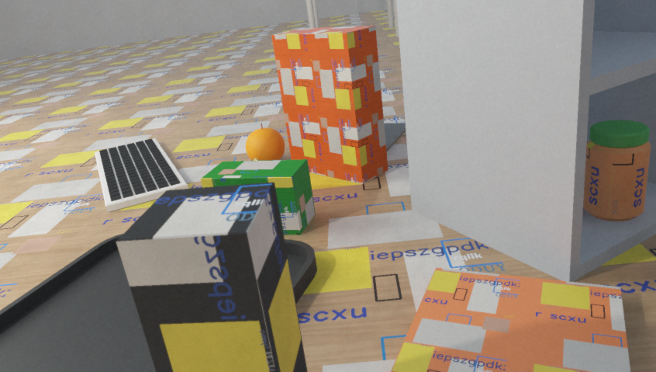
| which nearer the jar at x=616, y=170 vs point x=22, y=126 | the jar at x=616, y=170 |
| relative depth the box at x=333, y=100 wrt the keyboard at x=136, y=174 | -154 millimetres |
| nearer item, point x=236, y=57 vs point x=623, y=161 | point x=623, y=161 |
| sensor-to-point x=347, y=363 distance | 454 millimetres |
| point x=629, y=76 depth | 480 millimetres |
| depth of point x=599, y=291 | 479 millimetres |
